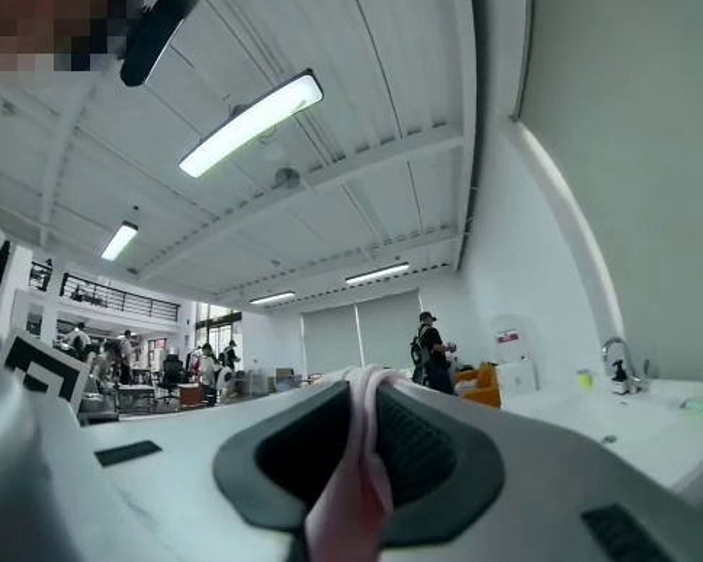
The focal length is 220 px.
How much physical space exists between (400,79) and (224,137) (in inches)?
51.14

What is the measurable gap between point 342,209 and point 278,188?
2.785 ft

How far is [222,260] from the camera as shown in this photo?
3505 mm

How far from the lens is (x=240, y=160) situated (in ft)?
5.755

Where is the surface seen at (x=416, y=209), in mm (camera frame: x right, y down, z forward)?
(876, -970, 2812)

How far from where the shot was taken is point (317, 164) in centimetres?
195.3

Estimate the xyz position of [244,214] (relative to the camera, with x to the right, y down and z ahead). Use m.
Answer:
(-1.209, -0.748, 2.282)

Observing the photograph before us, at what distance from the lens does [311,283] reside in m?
4.833

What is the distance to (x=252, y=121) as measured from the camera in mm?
1123

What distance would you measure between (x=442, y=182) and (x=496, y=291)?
5.093 feet

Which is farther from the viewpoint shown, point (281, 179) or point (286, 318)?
point (286, 318)

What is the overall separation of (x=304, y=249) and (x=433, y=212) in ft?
6.870

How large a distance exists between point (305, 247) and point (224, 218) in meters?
1.355

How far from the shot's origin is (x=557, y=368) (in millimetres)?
1171

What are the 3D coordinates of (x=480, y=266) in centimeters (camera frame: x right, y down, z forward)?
(200.1, -22.3, 308.8)

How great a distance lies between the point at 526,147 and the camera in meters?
1.089

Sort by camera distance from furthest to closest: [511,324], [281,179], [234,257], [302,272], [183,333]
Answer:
[183,333] → [302,272] → [234,257] → [511,324] → [281,179]

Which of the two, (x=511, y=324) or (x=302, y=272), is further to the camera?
(x=302, y=272)

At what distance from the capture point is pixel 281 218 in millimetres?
2686

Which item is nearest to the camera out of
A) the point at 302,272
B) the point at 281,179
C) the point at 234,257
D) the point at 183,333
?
the point at 281,179

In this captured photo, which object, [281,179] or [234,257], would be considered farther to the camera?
[234,257]

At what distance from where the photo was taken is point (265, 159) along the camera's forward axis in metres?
1.477

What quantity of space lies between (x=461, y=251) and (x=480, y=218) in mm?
1842
